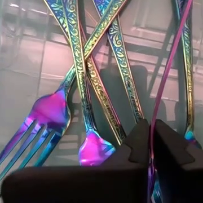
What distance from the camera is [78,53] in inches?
4.32

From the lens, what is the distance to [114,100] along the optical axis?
0.115 m

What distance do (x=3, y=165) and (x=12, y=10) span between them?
0.098 metres

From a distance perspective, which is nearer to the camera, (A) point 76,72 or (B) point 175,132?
(B) point 175,132

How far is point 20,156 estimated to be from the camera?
0.413 feet

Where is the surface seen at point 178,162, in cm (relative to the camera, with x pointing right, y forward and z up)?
(2.6, 5.9, -2.1)

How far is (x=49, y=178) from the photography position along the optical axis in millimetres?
37

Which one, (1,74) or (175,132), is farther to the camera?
(1,74)

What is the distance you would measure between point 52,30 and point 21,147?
7.6cm

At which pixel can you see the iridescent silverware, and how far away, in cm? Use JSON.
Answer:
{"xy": [84, 86], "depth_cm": 10.9}

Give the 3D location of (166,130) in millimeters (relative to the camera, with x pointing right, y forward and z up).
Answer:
(32, 87, -14)

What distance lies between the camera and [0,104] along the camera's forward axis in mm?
128

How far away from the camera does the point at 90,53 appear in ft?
0.362

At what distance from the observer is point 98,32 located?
0.109 meters

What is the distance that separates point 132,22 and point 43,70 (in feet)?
0.209

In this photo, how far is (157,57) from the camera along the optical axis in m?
0.112

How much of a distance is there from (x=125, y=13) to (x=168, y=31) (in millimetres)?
29

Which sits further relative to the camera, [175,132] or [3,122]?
[3,122]
